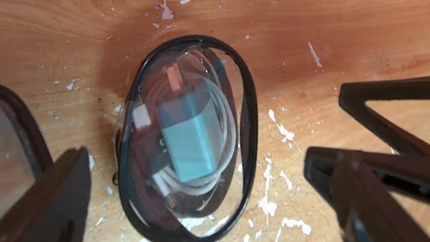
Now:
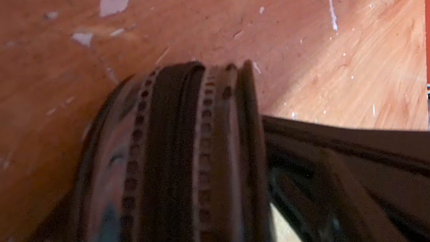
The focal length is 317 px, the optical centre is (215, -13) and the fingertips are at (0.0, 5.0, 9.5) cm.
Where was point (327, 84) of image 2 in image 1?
[317, 103]
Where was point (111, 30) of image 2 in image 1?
[166, 25]
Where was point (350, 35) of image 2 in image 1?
[340, 76]
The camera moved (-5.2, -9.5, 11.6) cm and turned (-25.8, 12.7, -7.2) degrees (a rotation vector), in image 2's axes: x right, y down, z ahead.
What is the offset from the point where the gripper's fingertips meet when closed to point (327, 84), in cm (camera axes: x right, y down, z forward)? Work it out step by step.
Same point in image 1: (317, 103)
Lens distortion: small
Corrected for the turn = (317, 103) rotated by (25.8, -12.7, 7.2) degrees = (234, -40)
Disparity in y = -40 - 84 = -124 px
Pixels from centre = -40 - (-13) = -27 px
Depth = (focal length * move down - pixels from centre * move ahead) / disparity = (317 * (-9.5) - (-27) * 11.6) / (-124) = (-3011.5 - (-313.2)) / (-124) = -2698.3 / (-124) = 21.8 cm
Right of the camera: about 7.7 cm
Down from the camera: about 6.3 cm
From the fingertips = (right, down, depth) - fingertips = (7.7, 6.3, 21.8) - (0.0, 5.0, 9.5) = (7.7, 1.3, 12.3) cm
Between the fingers? no
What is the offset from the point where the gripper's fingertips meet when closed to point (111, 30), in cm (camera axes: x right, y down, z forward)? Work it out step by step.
Same point in image 1: (166, 25)
Lens distortion: small
Corrected for the turn = (166, 25) rotated by (25.8, -12.7, 7.2) degrees = (89, -137)
Disparity in y = -137 - 30 = -167 px
Pixels from centre = -137 - (-13) = -124 px
Depth = (focal length * move down - pixels from centre * move ahead) / disparity = (317 * (-9.5) - (-124) * 11.6) / (-167) = (-3011.5 - (-1438.4)) / (-167) = -1573.1 / (-167) = 9.4 cm
Right of the camera = (x - centre x) * depth / focal length = (111 - 215) * 9.4 / 317 = -3.1 cm
Down from the camera = (y - centre y) * depth / focal length = (30 - (-13)) * 9.4 / 317 = 1.3 cm
From the fingertips = (right, down, depth) - fingertips = (-3.1, 1.3, 9.4) - (0.0, 5.0, 9.5) = (-3.1, -3.7, -0.1) cm
Between the fingers? no
